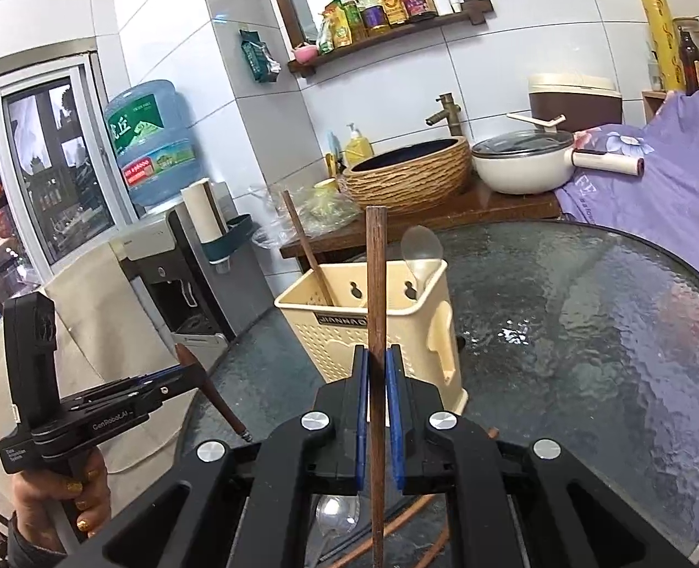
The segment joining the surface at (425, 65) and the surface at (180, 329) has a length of 1.285m.
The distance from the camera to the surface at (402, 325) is 0.228m.
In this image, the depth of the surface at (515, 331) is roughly 0.377m.
